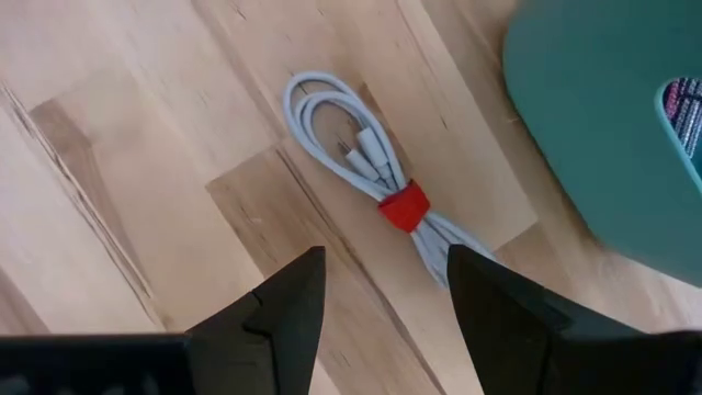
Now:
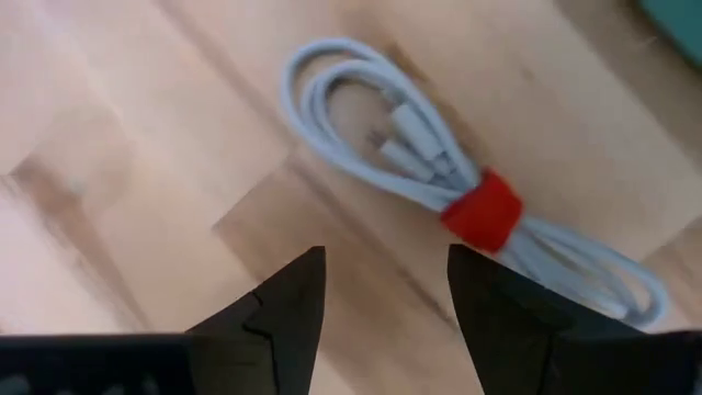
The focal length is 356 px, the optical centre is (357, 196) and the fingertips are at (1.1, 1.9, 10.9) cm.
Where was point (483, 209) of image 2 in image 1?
[406, 204]
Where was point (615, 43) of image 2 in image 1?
[496, 116]
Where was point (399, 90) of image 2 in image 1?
[365, 119]
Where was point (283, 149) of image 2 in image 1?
[273, 138]
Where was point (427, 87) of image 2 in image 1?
[382, 119]
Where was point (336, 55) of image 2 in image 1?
[324, 83]
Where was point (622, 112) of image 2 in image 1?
[494, 159]
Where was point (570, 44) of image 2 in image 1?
[471, 111]
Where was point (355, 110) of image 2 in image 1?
[332, 124]
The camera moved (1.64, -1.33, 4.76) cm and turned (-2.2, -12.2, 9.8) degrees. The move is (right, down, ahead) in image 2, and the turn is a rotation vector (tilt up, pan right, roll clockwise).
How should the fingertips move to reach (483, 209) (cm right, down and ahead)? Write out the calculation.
Same point in image 1: (406, 204)
Lens distortion: small
With the camera's turn undone = (406, 204) rotated by (2.2, 12.2, -9.8) degrees = (486, 175)
Parallax in y = 175 − 209 = -34 px
Pixels from centre = 175 − 196 = -21 px
Depth = (focal length × move down − pixels from centre × move ahead) ÷ parallax = (356 × (-1.33) − (-21) × 4.76) ÷ (-34) = (-473.48 − (-99.96)) ÷ (-34) = -373.52 ÷ (-34) = 11.0 cm
Right of the camera = (x − centre x) × depth ÷ focal length = (483 − 357) × 11.0 ÷ 356 = 3.9 cm
Down from the camera = (y − centre y) × depth ÷ focal length = (209 − 196) × 11.0 ÷ 356 = 0.4 cm
Offset = (right, down, depth) − fingertips = (3.9, 0.4, 11.0) − (1.1, 1.9, 10.9) = (2.8, -1.5, 0.1) cm
Between the fingers? maybe
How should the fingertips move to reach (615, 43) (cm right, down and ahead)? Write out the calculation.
Same point in image 1: (496, 116)
Lens distortion: too large to triangulate
Depth ≈ 10.3 cm
Right of the camera ≈ 7.6 cm
Down from the camera ≈ -4.5 cm
Offset = (right, down, depth) − fingertips = (7.6, -4.5, 10.3) − (1.1, 1.9, 10.9) = (6.5, -6.4, -0.6) cm
Between the fingers? no
